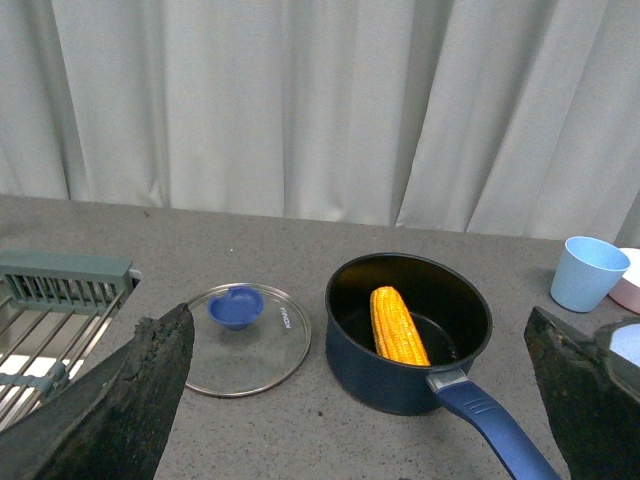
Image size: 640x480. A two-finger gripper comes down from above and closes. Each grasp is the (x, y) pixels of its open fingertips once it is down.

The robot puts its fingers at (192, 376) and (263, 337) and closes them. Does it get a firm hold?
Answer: No

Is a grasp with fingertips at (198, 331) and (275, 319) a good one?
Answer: Yes

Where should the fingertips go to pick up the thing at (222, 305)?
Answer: [[200, 328], [272, 321]]

